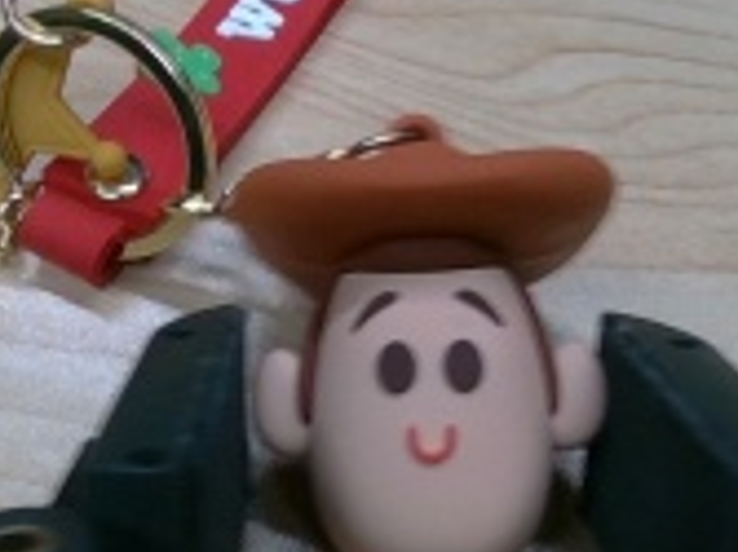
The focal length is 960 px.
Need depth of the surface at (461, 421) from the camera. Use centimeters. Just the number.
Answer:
7.9
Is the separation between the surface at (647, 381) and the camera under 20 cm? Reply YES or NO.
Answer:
YES
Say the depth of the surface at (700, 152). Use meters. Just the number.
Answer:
0.139
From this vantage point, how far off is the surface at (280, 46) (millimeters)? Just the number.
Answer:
141
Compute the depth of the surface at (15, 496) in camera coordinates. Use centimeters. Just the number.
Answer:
10.6
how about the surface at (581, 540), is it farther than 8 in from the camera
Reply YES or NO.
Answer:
NO
